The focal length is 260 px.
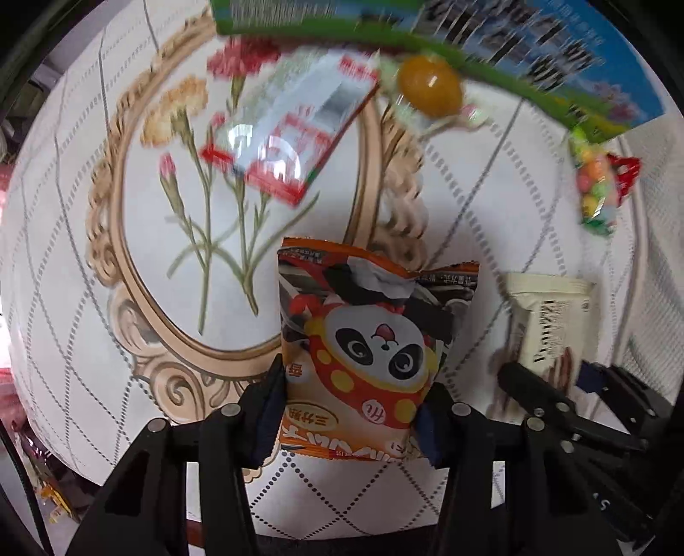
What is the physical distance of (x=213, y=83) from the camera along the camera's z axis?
114 millimetres

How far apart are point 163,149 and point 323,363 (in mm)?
150

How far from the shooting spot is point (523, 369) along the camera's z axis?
136 mm

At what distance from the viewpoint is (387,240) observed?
0.133 m

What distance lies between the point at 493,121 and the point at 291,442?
0.224 metres

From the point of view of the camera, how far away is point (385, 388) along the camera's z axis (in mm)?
87

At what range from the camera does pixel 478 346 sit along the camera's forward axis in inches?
5.58

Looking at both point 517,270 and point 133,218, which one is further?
point 517,270

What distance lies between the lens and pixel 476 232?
13.4cm

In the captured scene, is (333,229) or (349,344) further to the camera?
(333,229)

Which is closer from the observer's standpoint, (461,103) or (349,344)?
(349,344)

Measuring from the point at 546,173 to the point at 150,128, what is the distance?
11.02 inches

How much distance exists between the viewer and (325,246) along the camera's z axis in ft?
0.276

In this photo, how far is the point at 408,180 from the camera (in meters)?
0.131

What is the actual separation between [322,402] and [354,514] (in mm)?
159

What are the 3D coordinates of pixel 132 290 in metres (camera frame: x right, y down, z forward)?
(-0.129, 0.000, 0.124)

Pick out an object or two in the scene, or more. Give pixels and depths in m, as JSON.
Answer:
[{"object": "orange panda packet", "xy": [364, 342], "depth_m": 0.086}, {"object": "counter", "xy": [491, 180], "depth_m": 0.133}]

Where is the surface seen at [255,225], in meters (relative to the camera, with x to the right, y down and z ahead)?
(-0.044, -0.033, 0.126)
